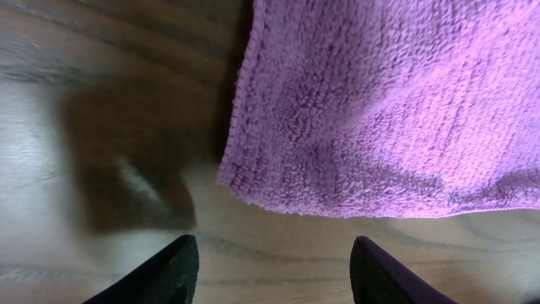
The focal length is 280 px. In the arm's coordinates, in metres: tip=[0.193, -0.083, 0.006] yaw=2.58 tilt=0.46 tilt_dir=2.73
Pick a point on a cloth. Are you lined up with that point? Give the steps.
Cloth: pixel (385, 121)
Going straight down, the gripper lands at: (245, 213)
Gap right in the image ≈ 0.064 m
Gap up in the image ≈ 0.035 m
Image right, in the arm's axes = (cos(yaw), sin(yaw)) = (cos(2.58), sin(2.58)) = (-0.846, 0.533)
Image up, in the arm's axes = (-sin(yaw), cos(yaw)) = (-0.533, -0.846)
Move = gap right × image right + gap up × image up = 0.064 × (-0.846, 0.533) + 0.035 × (-0.533, -0.846) = (-0.073, 0.005) m
Goal = tip + move = (0.193, -0.083) + (-0.073, 0.005) = (0.120, -0.078) m
Length of the move = √((-0.073)² + 0.005²) = 0.073 m
Lined up (within 0.02 m)? 0.073 ≥ 0.02, so no
